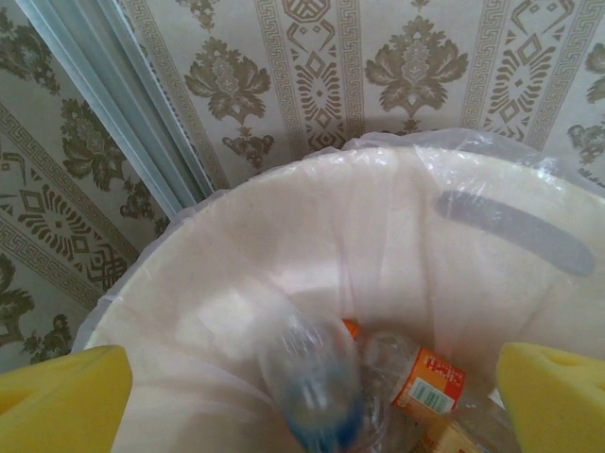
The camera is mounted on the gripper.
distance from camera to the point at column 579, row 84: 25 cm
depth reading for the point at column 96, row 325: 16 cm
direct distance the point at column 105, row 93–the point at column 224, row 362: 21 cm
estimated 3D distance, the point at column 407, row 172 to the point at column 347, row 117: 11 cm
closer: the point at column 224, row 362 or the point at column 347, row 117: the point at column 224, row 362
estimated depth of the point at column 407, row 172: 21 cm
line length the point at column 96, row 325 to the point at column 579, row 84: 32 cm
